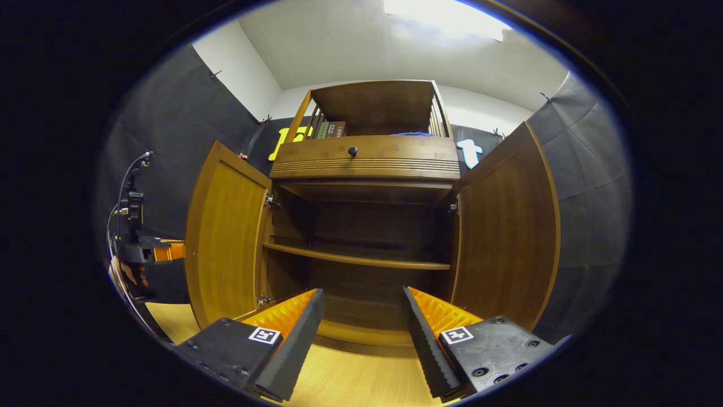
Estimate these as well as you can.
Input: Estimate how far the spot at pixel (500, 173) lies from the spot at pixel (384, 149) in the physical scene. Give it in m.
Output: Around 0.318 m, point to point.
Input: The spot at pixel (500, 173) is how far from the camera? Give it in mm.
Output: That's 219 mm.
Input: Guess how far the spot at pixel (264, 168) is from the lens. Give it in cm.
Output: Maybe 101.3 cm.
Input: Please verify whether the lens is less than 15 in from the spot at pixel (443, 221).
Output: no
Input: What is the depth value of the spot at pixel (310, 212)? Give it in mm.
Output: 779 mm.
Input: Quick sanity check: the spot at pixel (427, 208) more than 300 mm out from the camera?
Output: yes
